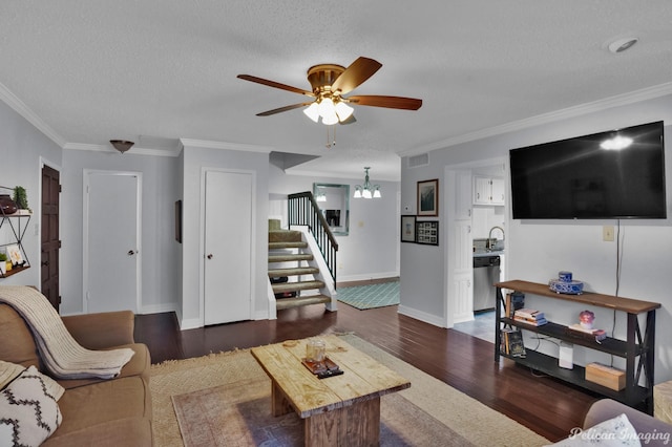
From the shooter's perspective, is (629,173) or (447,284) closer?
(629,173)

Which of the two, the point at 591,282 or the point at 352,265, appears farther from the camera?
the point at 352,265

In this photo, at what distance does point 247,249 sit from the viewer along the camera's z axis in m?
4.92

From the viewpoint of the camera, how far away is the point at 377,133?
421 cm

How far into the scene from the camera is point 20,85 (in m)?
2.72

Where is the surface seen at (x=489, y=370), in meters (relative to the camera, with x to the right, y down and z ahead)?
(1.40, 1.34, 3.37)

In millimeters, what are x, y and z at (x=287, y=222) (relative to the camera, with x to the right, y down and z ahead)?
(-978, -11, 7414)

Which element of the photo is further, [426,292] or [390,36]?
[426,292]

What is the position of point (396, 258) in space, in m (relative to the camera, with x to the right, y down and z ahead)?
(1.43, 0.83, 8.78)

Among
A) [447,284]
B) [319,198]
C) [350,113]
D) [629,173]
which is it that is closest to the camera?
[350,113]

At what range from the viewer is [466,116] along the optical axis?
3543mm

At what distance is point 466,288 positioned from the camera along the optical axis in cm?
490

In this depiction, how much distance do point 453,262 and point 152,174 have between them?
434cm

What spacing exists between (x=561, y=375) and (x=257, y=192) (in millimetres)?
3875

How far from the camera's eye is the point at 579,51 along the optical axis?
2191mm

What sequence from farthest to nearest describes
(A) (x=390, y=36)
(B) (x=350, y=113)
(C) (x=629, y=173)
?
(C) (x=629, y=173), (B) (x=350, y=113), (A) (x=390, y=36)

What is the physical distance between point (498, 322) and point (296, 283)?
3050 mm

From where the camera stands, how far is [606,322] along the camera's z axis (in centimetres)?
309

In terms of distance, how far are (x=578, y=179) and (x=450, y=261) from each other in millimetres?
1841

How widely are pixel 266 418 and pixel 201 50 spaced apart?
240cm

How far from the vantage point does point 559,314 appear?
3449mm

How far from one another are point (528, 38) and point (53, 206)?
514cm

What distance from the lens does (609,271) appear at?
3.05 metres
